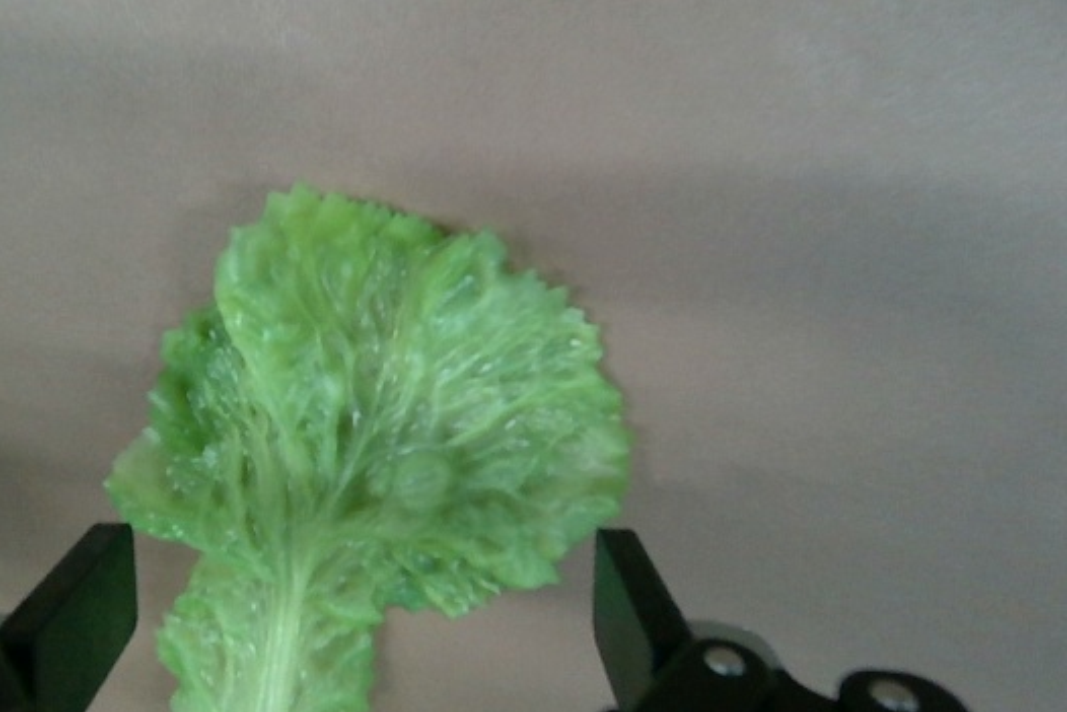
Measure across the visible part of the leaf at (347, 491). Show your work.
Actual size ~ 10.0 cm
Endpoints: (209, 307), (439, 612)
Apparent size = sqrt((439 - 209)**2 + (612 - 307)**2) = 382 px
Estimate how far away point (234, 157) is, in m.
0.19
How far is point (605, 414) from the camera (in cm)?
19.2
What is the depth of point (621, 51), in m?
0.18
